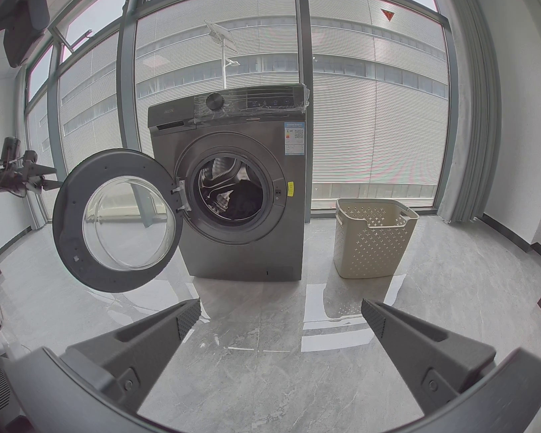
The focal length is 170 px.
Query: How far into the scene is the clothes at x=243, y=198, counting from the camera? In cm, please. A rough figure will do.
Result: 73 cm
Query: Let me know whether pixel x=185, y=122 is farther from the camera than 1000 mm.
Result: No
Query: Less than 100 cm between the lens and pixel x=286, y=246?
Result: Yes
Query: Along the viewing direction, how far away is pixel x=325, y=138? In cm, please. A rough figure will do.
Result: 120 cm
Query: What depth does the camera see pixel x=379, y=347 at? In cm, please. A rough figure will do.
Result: 47 cm
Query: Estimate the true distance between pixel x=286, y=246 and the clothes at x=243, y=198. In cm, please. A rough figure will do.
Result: 27 cm
